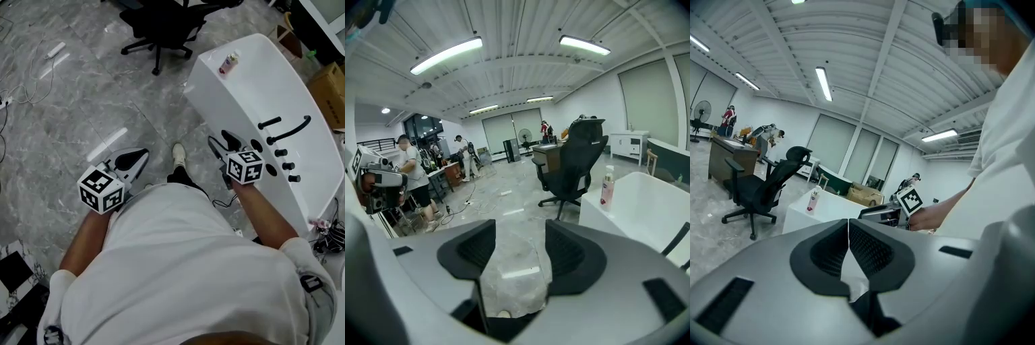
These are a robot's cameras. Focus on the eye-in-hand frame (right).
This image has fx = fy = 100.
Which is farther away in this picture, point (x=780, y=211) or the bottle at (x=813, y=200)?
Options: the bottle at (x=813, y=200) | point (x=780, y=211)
point (x=780, y=211)
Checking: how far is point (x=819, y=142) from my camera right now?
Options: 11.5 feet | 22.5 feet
11.5 feet
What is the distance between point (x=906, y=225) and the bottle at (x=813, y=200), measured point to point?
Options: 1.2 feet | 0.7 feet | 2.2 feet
2.2 feet
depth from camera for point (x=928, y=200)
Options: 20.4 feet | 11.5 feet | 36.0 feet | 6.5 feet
11.5 feet
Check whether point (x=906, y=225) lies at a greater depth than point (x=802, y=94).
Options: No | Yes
No
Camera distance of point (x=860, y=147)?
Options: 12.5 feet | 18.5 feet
12.5 feet
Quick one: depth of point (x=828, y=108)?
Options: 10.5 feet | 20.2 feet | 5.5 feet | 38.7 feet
10.5 feet
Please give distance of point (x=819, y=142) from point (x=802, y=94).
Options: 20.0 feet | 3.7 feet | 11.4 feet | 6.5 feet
6.5 feet
